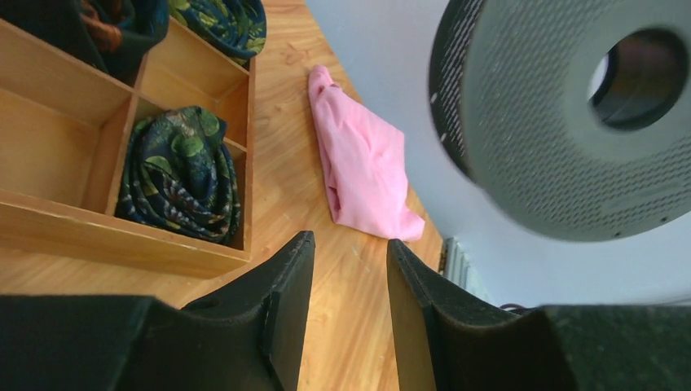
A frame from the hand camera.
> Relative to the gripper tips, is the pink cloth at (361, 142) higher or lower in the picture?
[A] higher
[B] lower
[A] higher
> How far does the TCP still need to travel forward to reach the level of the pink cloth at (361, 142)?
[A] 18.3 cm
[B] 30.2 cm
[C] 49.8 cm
[B] 30.2 cm
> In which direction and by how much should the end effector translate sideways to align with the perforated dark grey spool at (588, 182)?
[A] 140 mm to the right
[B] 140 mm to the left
[A] 140 mm to the right
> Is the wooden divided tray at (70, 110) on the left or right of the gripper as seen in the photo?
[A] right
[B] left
[B] left
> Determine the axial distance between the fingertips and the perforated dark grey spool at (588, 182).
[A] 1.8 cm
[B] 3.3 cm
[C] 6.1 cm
[C] 6.1 cm
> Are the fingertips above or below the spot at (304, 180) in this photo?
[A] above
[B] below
[B] below
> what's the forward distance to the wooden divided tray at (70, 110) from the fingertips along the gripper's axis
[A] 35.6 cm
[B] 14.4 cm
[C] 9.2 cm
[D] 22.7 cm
[C] 9.2 cm
